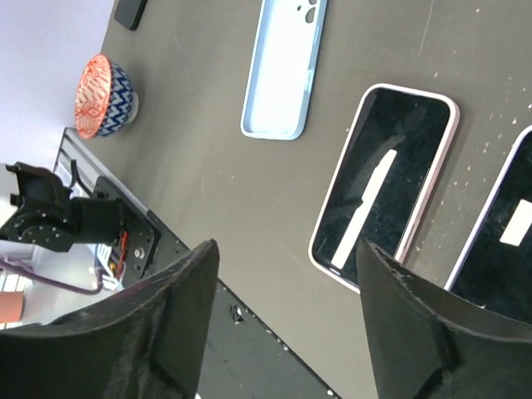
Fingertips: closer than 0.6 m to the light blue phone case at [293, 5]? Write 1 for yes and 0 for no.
1
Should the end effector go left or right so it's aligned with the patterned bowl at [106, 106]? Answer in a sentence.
The patterned bowl lies to the gripper's left.
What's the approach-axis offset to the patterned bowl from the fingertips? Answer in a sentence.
Looking down the gripper's axis, the fingertips are behind the patterned bowl by 0.313 m.
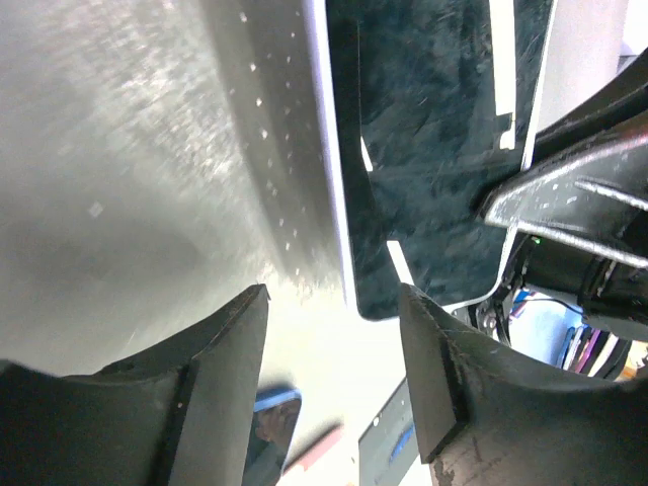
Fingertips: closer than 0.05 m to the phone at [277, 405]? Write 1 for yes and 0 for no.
0
